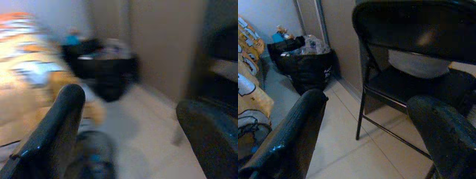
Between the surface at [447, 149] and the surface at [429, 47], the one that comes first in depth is the surface at [447, 149].
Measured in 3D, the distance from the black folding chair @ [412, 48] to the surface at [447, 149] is four hundred seventy-six millimetres.
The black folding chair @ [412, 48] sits four hundred ninety-four millimetres from the camera.
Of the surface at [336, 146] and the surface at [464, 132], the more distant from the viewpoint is the surface at [336, 146].
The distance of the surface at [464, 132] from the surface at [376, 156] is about eight hundred thirty-two millimetres.
